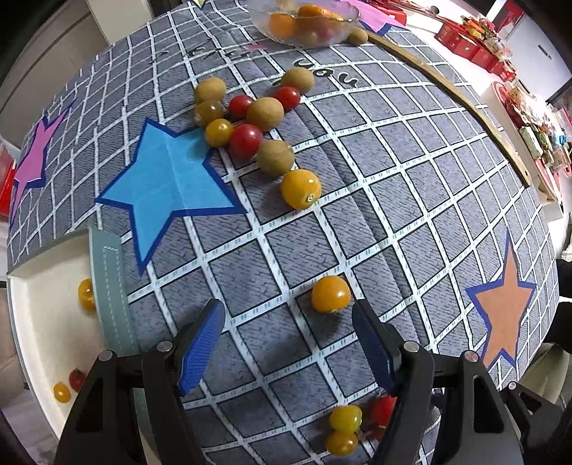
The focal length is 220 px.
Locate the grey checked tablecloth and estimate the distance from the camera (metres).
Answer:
(410,186), 0.147 metres

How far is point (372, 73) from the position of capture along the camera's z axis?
16.9cm

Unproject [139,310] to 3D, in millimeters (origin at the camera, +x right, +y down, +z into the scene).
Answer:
(-104, 46, 124)

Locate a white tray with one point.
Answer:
(43, 293)

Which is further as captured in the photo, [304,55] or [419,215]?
[304,55]

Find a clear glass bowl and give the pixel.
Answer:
[343,28]

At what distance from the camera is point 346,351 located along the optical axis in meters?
0.13

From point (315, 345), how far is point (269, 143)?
0.416 feet

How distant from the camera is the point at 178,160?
143 millimetres

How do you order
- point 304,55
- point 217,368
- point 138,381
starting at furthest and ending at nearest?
point 304,55, point 217,368, point 138,381

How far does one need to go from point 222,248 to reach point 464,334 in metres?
0.20

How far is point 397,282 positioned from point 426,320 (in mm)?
40

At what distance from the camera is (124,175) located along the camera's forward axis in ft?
0.46

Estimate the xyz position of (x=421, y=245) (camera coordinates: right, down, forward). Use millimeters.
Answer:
(97, 1, 139)

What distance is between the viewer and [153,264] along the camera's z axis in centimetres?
13.0

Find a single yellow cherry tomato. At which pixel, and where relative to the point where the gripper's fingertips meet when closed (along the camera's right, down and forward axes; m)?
[330, 294], offset (0.023, -0.007, -0.015)

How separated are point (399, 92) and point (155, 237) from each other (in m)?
0.26

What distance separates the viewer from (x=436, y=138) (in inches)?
6.22

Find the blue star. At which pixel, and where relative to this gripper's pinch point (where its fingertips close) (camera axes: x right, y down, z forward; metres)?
[167,186], offset (-0.087, -0.076, 0.009)

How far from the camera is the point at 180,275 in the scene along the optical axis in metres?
0.13

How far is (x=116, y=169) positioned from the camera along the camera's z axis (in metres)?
0.14

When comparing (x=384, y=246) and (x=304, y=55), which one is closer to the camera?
(x=384, y=246)
